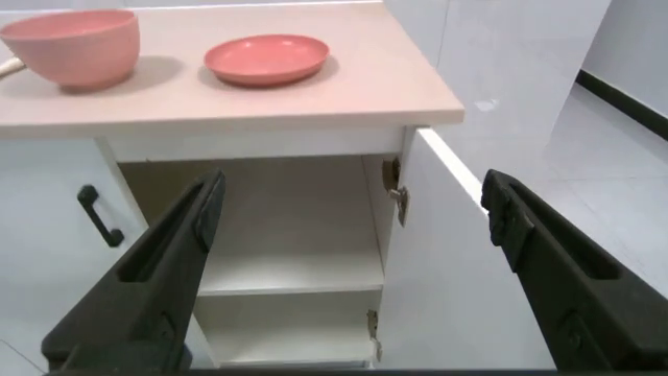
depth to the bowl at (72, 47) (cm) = 36.8
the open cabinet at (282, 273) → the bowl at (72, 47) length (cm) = 45.4
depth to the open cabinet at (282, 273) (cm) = 63.7
